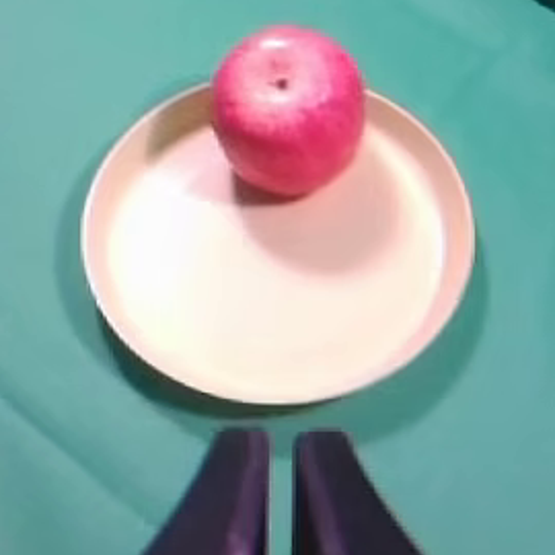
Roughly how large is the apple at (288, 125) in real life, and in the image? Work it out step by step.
Actual size ≈ 7.9 cm
Edges: (288, 25), (288, 196)
Size in the image = 196 − 25 = 171 px
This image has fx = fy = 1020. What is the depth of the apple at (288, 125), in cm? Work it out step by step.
Depth = focal length × actual size / size in the image = 1020 × 7.9 / 171 = 47.1 cm
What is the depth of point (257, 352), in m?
0.460
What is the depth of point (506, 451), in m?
0.440
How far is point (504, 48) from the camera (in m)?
0.568
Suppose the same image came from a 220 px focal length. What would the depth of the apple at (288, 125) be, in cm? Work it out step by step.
Depth = focal length × actual size / size in the image = 220 × 7.9 / 171 = 10.2 cm
